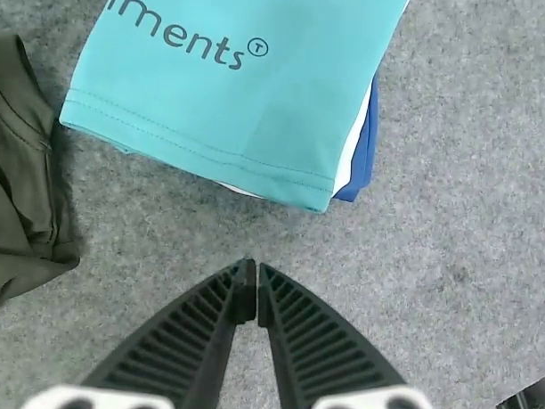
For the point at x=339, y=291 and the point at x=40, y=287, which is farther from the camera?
the point at x=339, y=291
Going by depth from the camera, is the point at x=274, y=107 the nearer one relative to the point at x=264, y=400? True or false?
true
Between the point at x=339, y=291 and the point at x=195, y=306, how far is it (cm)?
18.3 centimetres
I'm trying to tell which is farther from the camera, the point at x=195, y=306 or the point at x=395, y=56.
the point at x=395, y=56
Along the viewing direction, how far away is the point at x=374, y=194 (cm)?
28.9 centimetres
